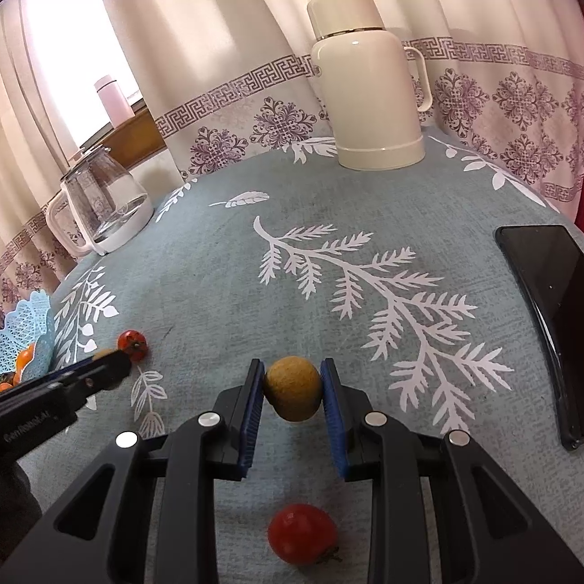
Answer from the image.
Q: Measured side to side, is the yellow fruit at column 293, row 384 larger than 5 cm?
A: No
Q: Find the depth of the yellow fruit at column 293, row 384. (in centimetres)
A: About 10.7 cm
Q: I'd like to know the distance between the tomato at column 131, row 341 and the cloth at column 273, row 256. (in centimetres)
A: About 14.0 cm
